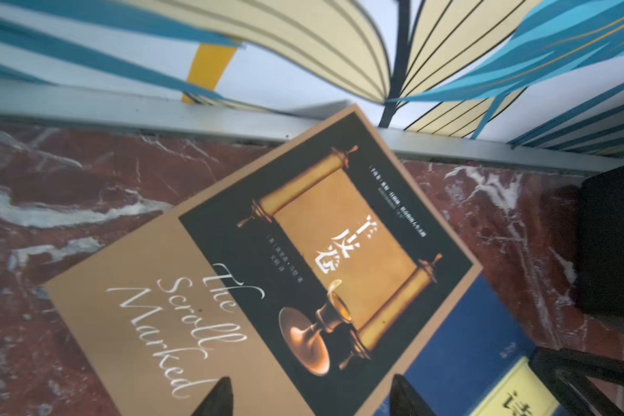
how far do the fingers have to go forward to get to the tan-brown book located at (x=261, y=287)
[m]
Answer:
0.057 metres
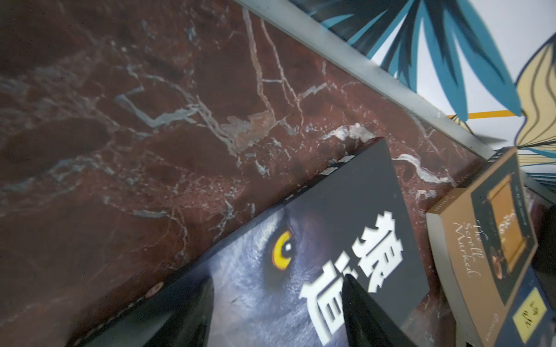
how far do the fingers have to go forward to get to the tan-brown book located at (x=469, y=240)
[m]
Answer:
0.096 metres
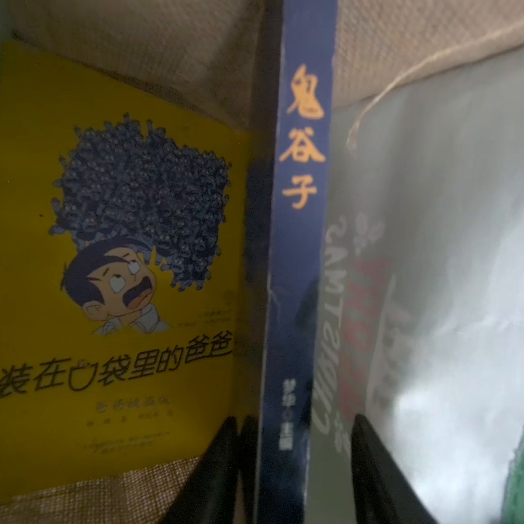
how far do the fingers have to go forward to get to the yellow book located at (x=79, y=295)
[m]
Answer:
0.072 metres
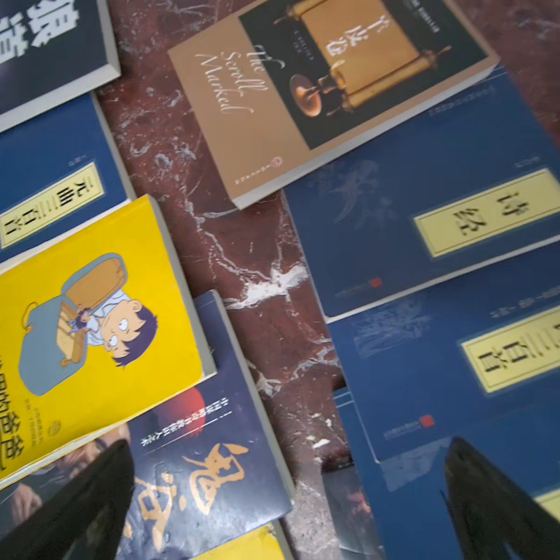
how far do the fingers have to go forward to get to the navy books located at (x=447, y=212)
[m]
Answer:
0.148 metres
